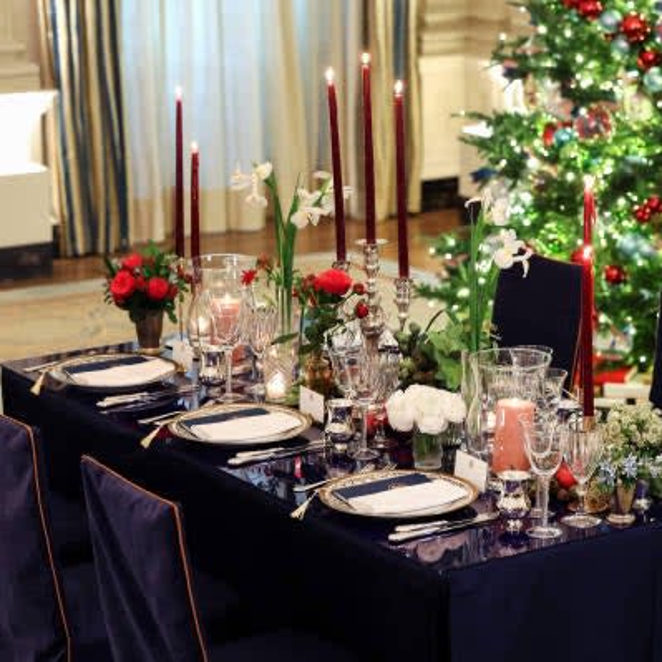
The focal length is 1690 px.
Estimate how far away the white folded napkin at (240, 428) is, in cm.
347.9
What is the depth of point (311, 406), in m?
3.566
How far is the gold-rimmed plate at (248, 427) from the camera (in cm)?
350.0
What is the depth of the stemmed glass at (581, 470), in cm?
287.1
